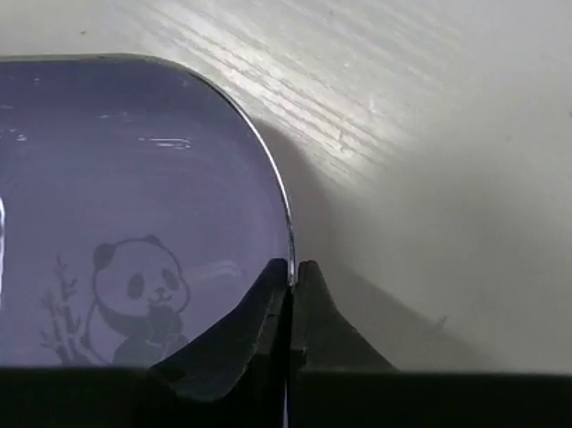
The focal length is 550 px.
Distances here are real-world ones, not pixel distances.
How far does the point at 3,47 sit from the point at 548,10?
0.566 feet

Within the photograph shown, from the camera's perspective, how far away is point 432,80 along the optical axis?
16.1 cm

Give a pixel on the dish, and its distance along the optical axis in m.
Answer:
(65, 194), 0.178 m

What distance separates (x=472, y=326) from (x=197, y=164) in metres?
0.096

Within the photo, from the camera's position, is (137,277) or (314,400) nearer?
(314,400)

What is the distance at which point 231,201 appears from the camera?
17.0 cm

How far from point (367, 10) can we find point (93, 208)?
10.5cm

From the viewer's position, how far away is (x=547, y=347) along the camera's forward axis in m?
0.159

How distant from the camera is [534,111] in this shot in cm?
15.6

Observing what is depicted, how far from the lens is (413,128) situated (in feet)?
0.534

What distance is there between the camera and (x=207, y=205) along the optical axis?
0.561ft

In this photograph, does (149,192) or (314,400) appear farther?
(149,192)

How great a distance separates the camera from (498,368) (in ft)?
0.532

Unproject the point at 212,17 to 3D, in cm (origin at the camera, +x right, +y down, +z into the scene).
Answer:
(-2.3, -6.1, 17.2)

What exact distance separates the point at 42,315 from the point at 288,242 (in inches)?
3.36

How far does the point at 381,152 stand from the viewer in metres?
0.165

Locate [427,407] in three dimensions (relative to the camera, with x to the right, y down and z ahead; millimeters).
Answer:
(8, 11, 32)

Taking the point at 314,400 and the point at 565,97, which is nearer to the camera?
the point at 314,400
